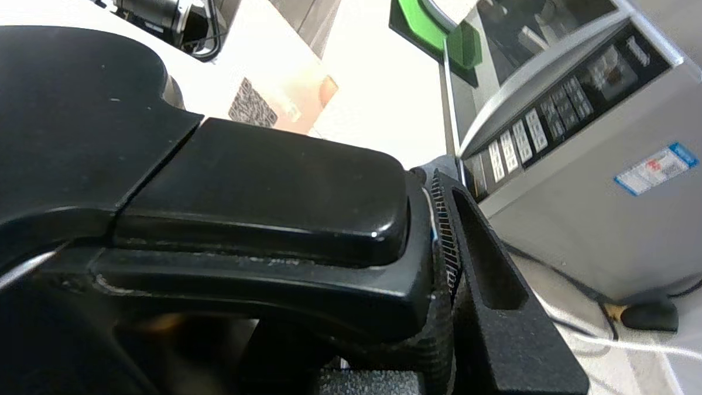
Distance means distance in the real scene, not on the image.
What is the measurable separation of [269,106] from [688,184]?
47.7cm

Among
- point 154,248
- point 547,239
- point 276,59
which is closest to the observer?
point 154,248

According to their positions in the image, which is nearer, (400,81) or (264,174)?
(264,174)

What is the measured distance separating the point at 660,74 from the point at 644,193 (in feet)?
0.554

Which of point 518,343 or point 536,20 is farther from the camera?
point 536,20

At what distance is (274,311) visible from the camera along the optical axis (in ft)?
0.211

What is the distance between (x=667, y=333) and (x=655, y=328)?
1.8 cm

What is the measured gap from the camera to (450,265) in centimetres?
8.8

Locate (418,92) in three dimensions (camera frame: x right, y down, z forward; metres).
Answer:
(0.136, -0.209, 0.753)

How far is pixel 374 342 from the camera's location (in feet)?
0.222

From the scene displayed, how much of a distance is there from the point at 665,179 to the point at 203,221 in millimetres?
527

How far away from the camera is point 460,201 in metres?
0.105

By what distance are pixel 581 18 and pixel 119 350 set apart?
53.9 centimetres

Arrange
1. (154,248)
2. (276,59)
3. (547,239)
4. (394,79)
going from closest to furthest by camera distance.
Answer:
(154,248) < (276,59) < (547,239) < (394,79)

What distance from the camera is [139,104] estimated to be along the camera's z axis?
0.082 meters

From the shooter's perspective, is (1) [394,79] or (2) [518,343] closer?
(2) [518,343]

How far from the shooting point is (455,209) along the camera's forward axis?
0.100 m

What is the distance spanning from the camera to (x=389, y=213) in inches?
2.71

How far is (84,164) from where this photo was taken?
2.60 inches

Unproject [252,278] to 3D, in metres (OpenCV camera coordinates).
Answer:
(-0.016, 0.013, 0.061)

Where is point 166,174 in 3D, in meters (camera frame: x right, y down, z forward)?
(-0.033, -0.004, 0.068)

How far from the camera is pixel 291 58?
0.984 ft

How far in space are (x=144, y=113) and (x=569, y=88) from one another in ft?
1.481
